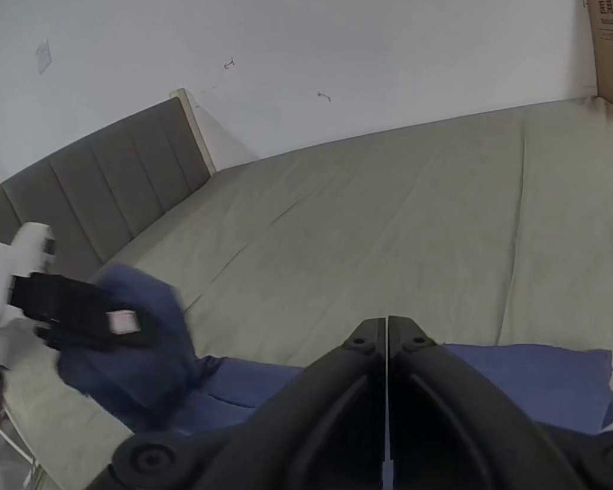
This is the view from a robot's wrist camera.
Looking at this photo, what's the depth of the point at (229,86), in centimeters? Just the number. 118.8
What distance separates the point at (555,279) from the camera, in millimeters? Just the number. 311
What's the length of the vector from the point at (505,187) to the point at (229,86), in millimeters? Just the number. 1073
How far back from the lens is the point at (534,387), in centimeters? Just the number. 21.7
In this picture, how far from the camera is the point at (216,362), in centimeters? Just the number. 41.4
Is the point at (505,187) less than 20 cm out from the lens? No
